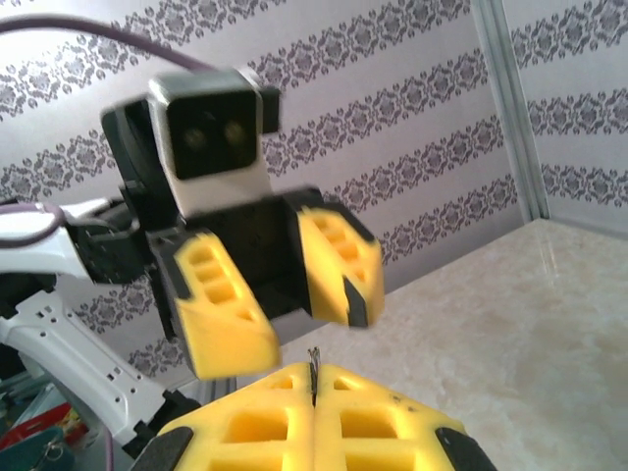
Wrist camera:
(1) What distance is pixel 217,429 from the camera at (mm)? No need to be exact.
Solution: About 63 millimeters
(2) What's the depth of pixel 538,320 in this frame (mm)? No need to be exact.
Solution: About 554 millimeters
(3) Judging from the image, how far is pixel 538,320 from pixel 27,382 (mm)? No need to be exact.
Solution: About 1300 millimeters
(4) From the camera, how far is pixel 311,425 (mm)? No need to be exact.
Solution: About 64 millimeters
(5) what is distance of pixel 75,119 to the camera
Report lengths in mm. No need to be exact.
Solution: About 650 millimeters
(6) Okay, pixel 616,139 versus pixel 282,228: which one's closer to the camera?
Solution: Pixel 282,228
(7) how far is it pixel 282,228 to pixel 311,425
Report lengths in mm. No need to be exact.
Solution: About 149 millimeters
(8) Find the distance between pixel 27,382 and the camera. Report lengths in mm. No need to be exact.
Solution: About 1095 millimeters
